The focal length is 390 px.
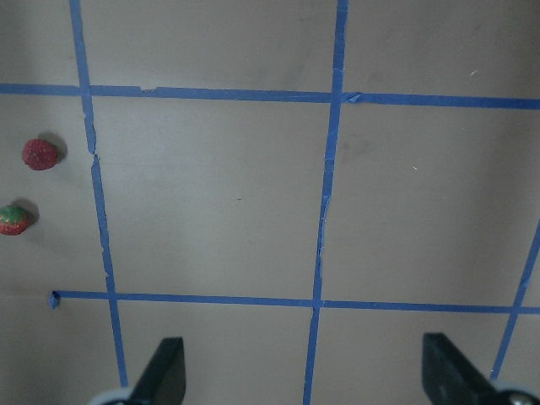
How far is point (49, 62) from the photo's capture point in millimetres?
370

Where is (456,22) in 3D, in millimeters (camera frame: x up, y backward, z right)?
(163, -350, 166)

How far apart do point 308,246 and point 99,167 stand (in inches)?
9.32

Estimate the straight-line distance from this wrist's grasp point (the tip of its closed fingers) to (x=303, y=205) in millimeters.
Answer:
264

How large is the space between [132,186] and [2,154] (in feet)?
0.449

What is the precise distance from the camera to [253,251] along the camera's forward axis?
439mm

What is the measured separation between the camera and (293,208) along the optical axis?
1.375ft

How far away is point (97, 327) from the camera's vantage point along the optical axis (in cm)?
48.2

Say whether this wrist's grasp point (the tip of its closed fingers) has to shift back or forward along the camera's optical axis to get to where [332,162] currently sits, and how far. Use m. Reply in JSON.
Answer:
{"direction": "forward", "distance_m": 0.239}

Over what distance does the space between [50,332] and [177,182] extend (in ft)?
0.869

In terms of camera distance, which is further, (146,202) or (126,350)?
(126,350)

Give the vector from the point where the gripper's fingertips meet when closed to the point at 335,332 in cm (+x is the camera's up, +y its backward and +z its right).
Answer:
(-9.8, -31.7, 6.6)

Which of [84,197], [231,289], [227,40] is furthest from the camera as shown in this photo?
[231,289]

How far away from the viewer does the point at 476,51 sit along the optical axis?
1.176 feet

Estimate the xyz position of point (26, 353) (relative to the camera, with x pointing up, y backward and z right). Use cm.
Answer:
(-19.3, -50.0, -31.4)

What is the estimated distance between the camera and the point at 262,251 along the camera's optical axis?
439mm

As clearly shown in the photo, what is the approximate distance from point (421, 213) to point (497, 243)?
0.095 metres

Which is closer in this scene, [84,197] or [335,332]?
[84,197]

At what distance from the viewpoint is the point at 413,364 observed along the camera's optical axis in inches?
19.42

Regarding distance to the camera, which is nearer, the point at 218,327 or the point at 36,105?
the point at 36,105

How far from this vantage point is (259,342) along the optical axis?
48.5 cm

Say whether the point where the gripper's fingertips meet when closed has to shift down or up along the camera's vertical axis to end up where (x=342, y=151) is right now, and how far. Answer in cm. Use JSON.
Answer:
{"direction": "up", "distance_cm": 11.1}

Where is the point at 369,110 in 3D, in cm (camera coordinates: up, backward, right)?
(9.1, -38.0, 9.5)

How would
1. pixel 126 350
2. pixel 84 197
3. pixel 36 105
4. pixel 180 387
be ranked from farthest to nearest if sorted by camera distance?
pixel 126 350 > pixel 84 197 > pixel 36 105 > pixel 180 387

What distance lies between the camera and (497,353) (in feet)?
1.588

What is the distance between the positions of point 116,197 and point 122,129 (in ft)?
0.243

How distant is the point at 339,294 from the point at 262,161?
18.3cm
